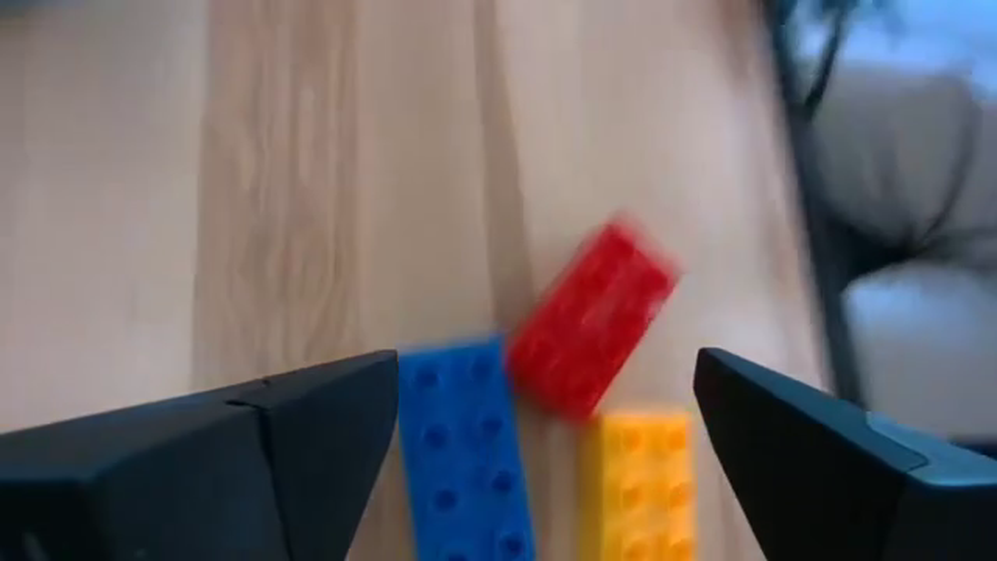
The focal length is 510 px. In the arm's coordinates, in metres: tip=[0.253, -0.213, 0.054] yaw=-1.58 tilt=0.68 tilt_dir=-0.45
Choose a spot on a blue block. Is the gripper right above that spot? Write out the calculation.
Blue block: pixel (465, 452)
Where the gripper would land: (496, 383)
Error right in the picture ≈ -0.008 m
Error up in the picture ≈ -0.019 m
Picture right, in the arm's axes = (cos(yaw), sin(yaw)) = (cos(-1.58), sin(-1.58)) = (-0.009, -1.000)
Picture up, in the arm's axes = (-sin(yaw), cos(yaw)) = (1.000, -0.009)
Move = error right × picture right + error up × picture up = -0.008 × (-0.009, -1.000) + (-0.019) × (1.000, -0.009) = (-0.019, 0.008) m
New position = tip + move = (0.253, -0.213) + (-0.019, 0.008) = (0.234, -0.205) m
Distance to move = √((-0.019)² + 0.008²) = 0.021 m
Lined up (within 0.02 m)? 0.021 ≥ 0.02, so no
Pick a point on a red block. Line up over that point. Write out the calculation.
Red block: pixel (592, 318)
Where the gripper would land: (496, 383)
Error right in the picture ≈ 0.032 m
Error up in the picture ≈ 0.020 m
Picture right, in the arm's axes = (cos(yaw), sin(yaw)) = (cos(-1.58), sin(-1.58)) = (-0.009, -1.000)
Picture up, in the arm's axes = (-sin(yaw), cos(yaw)) = (1.000, -0.009)
Move = error right × picture right + error up × picture up = 0.032 × (-0.009, -1.000) + 0.020 × (1.000, -0.009) = (0.020, -0.032) m
New position = tip + move = (0.253, -0.213) + (0.020, -0.032) = (0.273, -0.245) m
Distance to move = √(0.020² + (-0.032)²) = 0.038 m
Lined up before moving (within 0.02 m)? 0.038 ≥ 0.02, so no
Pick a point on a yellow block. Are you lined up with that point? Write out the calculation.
Yellow block: pixel (639, 483)
Where the gripper would land: (496, 383)
Error right in the picture ≈ 0.045 m
Error up in the picture ≈ -0.029 m
Picture right, in the arm's axes = (cos(yaw), sin(yaw)) = (cos(-1.58), sin(-1.58)) = (-0.009, -1.000)
Picture up, in the arm's axes = (-sin(yaw), cos(yaw)) = (1.000, -0.009)
Move = error right × picture right + error up × picture up = 0.045 × (-0.009, -1.000) + (-0.029) × (1.000, -0.009) = (-0.029, -0.045) m
New position = tip + move = (0.253, -0.213) + (-0.029, -0.045) = (0.224, -0.258) m
Distance to move = √((-0.029)² + (-0.045)²) = 0.054 m
Lined up (within 0.02 m)? 0.054 ≥ 0.02, so no
